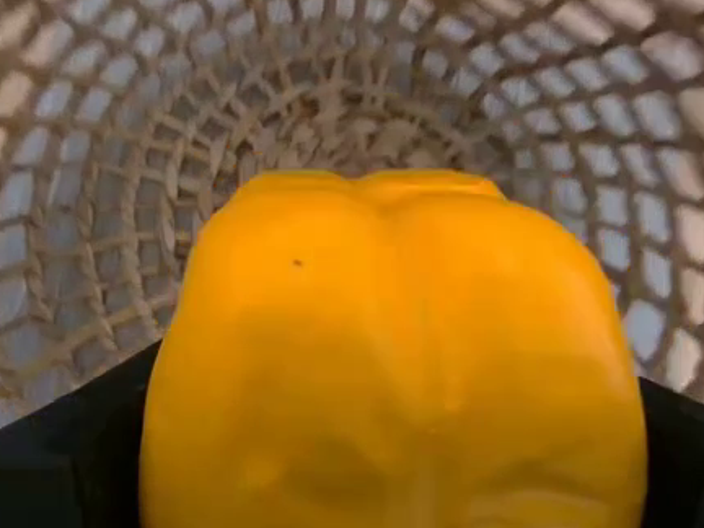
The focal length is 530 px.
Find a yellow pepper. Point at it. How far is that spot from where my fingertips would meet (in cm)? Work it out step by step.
Where the fingertips would meet: pixel (362, 347), depth ≈ 10.9 cm
Yellow pepper: pixel (396, 400), depth ≈ 6.3 cm
Ahead = object depth - fingertip depth = 6.3 - 10.9 = -4.6 cm
Right of the fingertips ≈ 0.0 cm
Down from the fingertips ≈ -0.1 cm
Distance = √(ahead² + right² + down²) = √((-4.6)² + 0.0² + (-0.1)²) = 4.6 cm
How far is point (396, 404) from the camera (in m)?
0.063
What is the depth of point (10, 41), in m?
0.196
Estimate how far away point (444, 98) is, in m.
0.286
